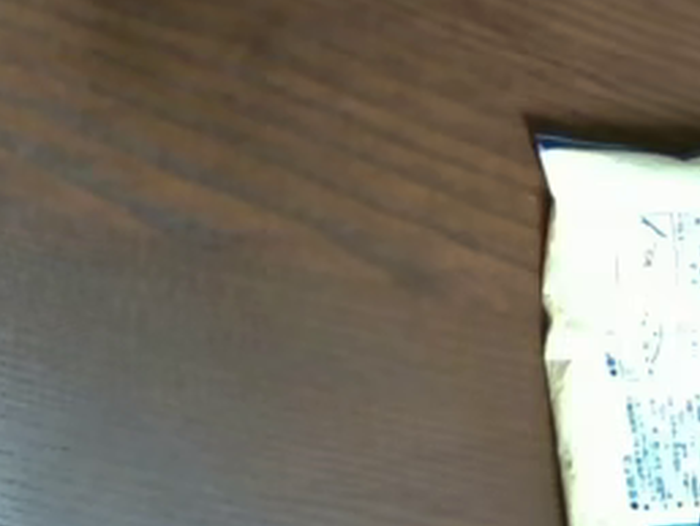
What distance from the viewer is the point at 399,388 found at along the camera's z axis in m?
0.321

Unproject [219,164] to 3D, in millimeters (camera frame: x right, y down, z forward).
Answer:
(-45, -34, 298)

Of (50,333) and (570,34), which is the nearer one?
(50,333)

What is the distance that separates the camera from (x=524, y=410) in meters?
0.336

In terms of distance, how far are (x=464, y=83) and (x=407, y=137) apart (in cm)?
3.0

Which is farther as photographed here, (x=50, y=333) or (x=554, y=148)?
(x=554, y=148)

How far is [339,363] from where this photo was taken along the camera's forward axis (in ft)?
1.031

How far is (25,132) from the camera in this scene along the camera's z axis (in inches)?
10.97

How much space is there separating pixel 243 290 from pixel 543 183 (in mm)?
118

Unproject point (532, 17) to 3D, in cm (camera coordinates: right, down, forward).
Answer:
(6.7, -9.1, 32.7)

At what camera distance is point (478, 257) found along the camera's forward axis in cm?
32.7

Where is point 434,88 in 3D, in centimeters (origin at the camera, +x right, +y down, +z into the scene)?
(3.0, -6.3, 31.8)

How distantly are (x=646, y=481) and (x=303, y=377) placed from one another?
0.122m

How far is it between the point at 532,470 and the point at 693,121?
5.75 inches

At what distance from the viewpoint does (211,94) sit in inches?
11.61

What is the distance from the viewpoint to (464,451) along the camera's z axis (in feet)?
1.082

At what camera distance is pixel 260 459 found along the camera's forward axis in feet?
1.012

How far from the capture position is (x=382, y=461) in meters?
0.321

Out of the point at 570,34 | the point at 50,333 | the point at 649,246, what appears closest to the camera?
the point at 50,333

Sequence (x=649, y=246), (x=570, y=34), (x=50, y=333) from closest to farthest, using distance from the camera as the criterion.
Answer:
1. (x=50, y=333)
2. (x=649, y=246)
3. (x=570, y=34)

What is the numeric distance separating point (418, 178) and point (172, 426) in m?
0.121

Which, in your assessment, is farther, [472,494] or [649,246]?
[472,494]

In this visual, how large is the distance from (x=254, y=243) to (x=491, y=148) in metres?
0.094
